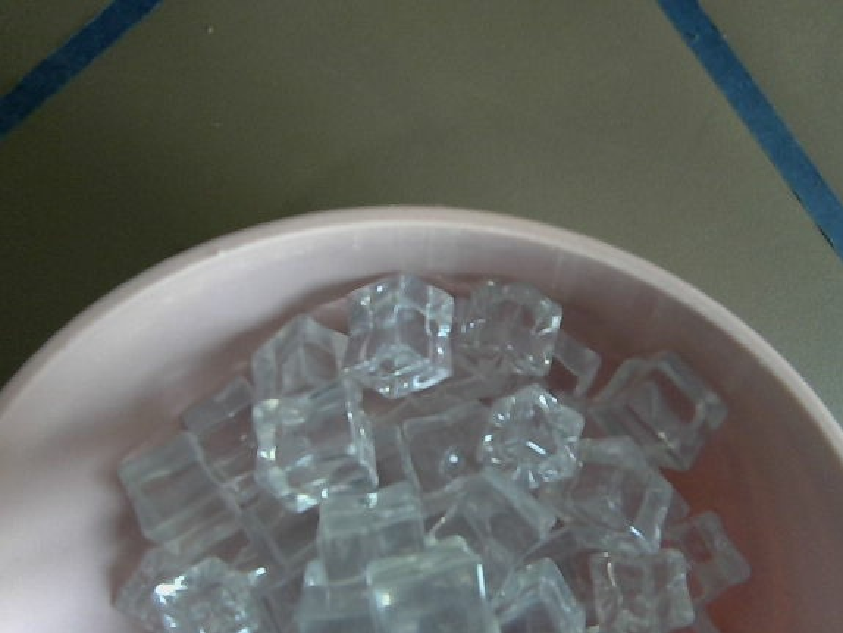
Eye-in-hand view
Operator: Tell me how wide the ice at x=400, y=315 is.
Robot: Roughly 2.5 centimeters.
